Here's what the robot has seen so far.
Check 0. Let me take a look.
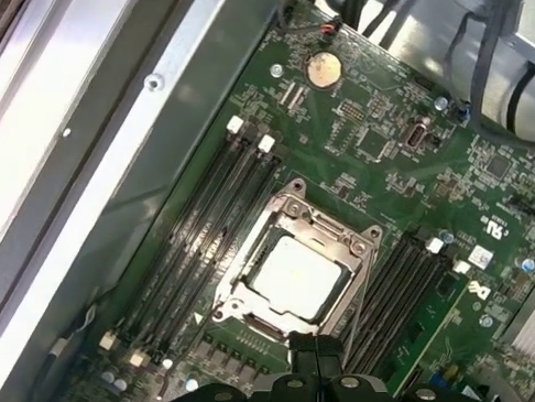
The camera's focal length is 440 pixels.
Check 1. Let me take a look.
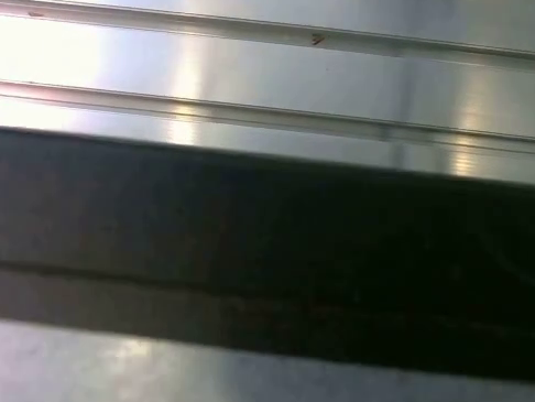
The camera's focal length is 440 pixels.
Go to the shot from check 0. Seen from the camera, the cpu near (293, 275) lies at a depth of 268 millimetres.
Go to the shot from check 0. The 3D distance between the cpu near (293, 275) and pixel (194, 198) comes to 77 millimetres.
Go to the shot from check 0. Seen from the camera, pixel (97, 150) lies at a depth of 117 millimetres.
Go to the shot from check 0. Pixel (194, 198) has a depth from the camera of 269 millimetres.
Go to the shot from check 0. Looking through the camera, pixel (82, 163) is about 117 millimetres away.
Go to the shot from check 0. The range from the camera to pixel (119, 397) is 289 millimetres.
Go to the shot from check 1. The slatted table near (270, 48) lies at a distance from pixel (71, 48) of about 96 millimetres.
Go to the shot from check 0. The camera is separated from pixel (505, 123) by 272 millimetres.
